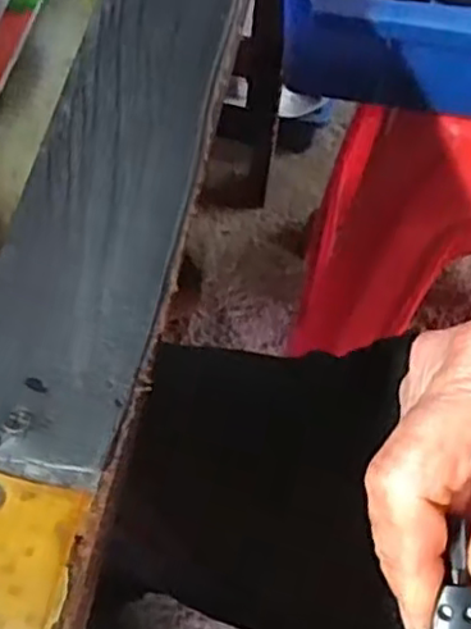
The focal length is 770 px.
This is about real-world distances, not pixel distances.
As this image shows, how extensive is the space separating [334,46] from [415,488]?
290 millimetres

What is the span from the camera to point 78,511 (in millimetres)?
201

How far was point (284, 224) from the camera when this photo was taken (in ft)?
3.502

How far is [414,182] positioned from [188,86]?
0.289 meters

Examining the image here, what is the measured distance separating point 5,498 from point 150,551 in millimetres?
185

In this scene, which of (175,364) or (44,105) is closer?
(44,105)

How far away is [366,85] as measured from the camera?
45.2cm

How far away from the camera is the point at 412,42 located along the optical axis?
0.410 m

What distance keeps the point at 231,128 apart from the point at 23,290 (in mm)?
893

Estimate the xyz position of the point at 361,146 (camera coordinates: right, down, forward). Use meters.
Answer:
(0.101, -0.136, 0.667)

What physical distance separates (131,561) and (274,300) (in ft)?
2.138

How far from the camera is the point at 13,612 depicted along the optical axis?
0.610 feet

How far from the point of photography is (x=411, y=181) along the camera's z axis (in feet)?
1.745

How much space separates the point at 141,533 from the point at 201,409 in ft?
0.234

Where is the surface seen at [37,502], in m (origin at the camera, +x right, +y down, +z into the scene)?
(-0.053, 0.051, 0.200)

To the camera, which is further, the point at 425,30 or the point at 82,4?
the point at 425,30

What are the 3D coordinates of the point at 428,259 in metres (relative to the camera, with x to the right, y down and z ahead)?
(0.127, -0.035, 0.543)

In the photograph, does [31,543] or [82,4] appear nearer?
[31,543]

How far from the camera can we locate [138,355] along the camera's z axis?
0.709 feet

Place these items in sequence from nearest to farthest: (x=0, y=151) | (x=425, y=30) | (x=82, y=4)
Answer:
(x=0, y=151), (x=82, y=4), (x=425, y=30)

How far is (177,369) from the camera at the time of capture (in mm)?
403

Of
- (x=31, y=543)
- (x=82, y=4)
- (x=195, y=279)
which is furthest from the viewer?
(x=195, y=279)

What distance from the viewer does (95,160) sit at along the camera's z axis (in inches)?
9.83
